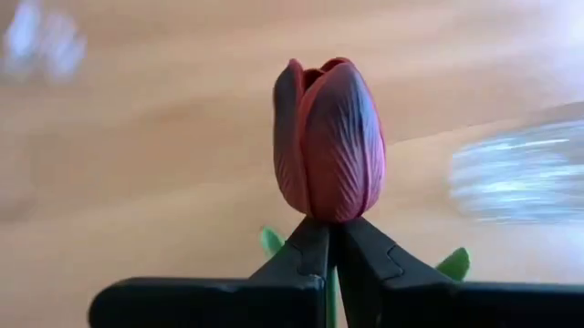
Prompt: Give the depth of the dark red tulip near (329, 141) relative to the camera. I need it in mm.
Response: 82

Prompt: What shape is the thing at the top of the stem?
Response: Like an egg, narrower at the top

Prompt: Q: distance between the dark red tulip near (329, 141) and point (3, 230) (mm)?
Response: 199

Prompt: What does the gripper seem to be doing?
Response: Holding a flower by its stem

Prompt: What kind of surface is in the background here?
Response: It looks like a light brown wooden surface, blurred and out of focus.

